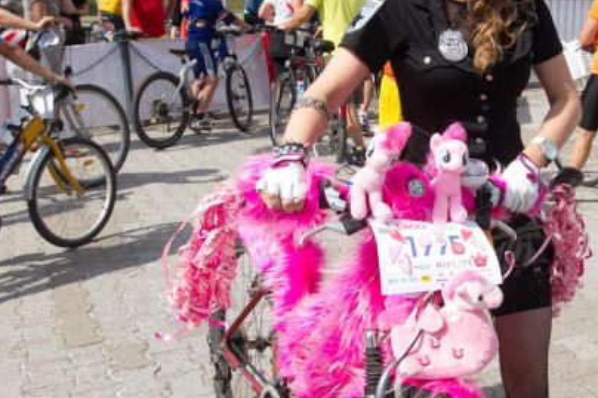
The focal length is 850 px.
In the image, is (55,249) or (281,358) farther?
(55,249)

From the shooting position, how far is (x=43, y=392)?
4300 mm

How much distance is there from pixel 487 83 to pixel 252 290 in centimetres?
111

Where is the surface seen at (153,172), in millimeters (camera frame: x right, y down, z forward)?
(-1400, -260, 8763)

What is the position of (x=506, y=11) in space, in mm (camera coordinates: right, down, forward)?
(592, -538, 2377)

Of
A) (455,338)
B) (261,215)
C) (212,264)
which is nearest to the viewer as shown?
(455,338)

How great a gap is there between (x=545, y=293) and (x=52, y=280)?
4.25 meters

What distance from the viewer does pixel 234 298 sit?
314 cm

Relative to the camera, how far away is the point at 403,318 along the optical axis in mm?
2043

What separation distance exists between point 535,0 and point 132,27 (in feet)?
30.4

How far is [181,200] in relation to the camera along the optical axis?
772cm

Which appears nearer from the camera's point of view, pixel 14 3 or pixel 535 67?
pixel 535 67

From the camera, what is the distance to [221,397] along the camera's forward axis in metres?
3.59

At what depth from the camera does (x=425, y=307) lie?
1.99 m

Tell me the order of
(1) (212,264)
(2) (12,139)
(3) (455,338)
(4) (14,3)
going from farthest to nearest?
(4) (14,3) → (2) (12,139) → (1) (212,264) → (3) (455,338)

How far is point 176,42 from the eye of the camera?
1104cm

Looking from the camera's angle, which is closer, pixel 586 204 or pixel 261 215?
pixel 261 215

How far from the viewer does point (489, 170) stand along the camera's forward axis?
2300 millimetres

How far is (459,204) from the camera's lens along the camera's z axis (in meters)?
2.07

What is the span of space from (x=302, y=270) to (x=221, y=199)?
0.35 metres

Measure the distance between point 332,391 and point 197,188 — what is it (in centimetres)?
592

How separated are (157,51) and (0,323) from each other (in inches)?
247

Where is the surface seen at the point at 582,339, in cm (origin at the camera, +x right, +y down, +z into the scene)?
(151, 76, 439)
